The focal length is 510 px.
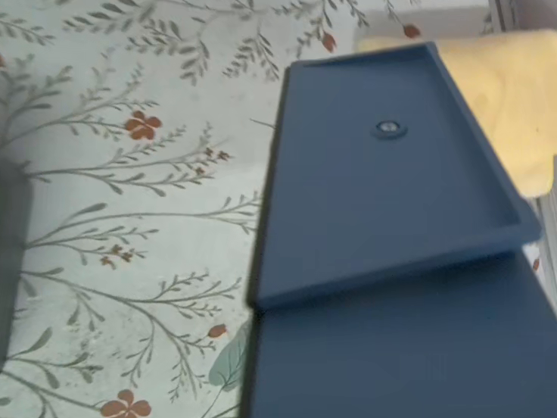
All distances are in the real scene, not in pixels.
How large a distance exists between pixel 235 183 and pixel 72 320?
91mm

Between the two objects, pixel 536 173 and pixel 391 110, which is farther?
pixel 536 173

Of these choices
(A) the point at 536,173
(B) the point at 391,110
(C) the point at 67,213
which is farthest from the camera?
(A) the point at 536,173

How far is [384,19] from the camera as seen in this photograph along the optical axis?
31.1 cm

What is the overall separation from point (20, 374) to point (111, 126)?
109 mm

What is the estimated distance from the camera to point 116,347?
0.918 ft

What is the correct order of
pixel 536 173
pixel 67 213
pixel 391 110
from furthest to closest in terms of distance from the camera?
pixel 536 173
pixel 67 213
pixel 391 110

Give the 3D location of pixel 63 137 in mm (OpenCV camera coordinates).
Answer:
(-92, -32, 278)

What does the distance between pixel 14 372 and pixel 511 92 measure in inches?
11.13

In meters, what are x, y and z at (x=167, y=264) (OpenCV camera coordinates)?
(-0.049, 0.025, 0.285)

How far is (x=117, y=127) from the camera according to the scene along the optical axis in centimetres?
28.2

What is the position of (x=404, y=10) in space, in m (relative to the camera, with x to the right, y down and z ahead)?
(0.081, -0.120, 0.314)

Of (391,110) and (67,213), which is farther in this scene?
(67,213)

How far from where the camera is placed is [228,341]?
290 millimetres

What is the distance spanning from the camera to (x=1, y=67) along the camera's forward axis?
27.4cm

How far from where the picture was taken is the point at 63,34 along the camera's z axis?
27.8 cm

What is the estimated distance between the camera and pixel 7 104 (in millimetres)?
274

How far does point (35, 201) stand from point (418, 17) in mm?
226

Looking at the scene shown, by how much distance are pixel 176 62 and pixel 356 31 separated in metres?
0.103

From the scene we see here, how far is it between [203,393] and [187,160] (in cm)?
11.0

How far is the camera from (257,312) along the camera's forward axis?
0.256ft

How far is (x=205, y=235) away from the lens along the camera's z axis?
28.8 centimetres
